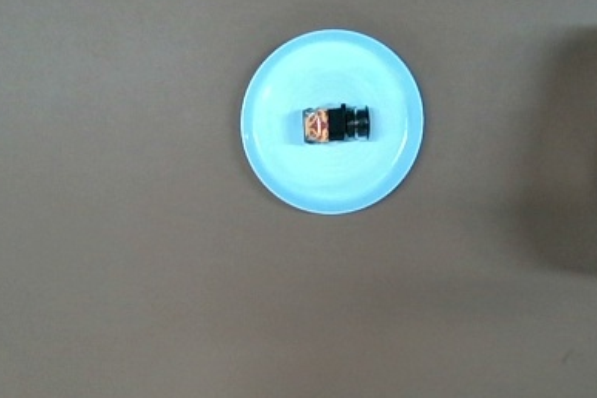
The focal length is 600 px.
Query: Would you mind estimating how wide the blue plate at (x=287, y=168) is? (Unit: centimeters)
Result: 18.6 centimeters
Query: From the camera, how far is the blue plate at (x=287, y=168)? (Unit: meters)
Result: 0.629 meters
